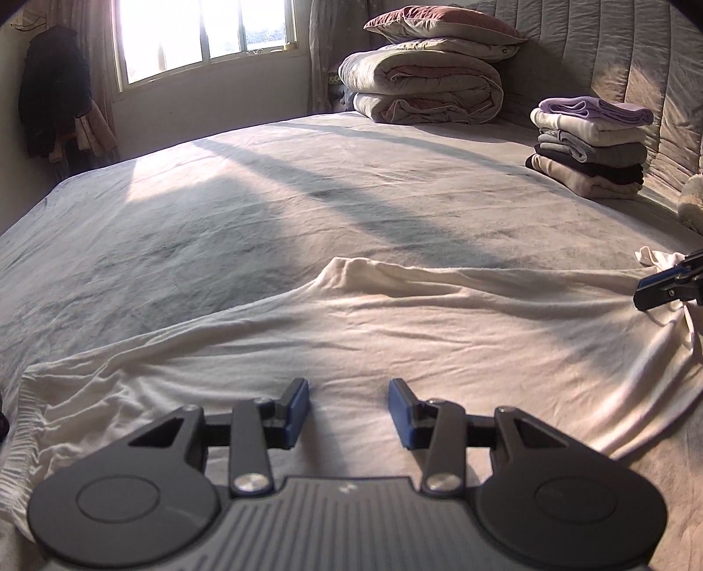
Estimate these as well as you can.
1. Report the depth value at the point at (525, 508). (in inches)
Estimated at 1.9 in.
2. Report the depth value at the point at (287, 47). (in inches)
Estimated at 72.2 in.
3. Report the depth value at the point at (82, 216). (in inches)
Estimated at 21.0 in.
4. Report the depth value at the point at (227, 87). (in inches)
Estimated at 74.2 in.
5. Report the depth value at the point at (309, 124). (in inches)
Estimated at 42.1 in.
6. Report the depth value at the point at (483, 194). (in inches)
Estimated at 15.7 in.
